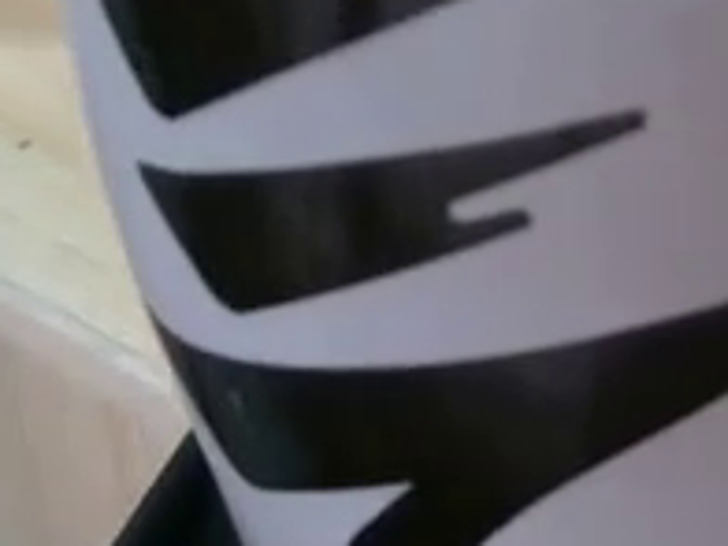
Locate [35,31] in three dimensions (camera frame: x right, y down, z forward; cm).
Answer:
(-12.6, -9.3, 51.0)

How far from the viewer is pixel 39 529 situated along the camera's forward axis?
444 millimetres

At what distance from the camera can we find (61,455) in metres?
0.392

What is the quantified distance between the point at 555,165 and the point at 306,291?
1.6 cm

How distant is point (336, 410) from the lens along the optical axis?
0.067 meters

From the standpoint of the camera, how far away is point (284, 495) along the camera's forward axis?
7.4cm

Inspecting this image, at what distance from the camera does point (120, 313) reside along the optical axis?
1.223 ft

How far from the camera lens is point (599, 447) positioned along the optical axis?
0.061 meters

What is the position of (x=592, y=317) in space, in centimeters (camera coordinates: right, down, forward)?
(1.1, 0.2, 5.8)

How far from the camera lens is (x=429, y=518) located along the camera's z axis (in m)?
0.068

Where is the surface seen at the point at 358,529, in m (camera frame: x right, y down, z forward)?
(0.000, 0.015, 0.071)

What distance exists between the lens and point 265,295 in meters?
0.065

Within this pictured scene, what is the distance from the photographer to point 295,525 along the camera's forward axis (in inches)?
2.94
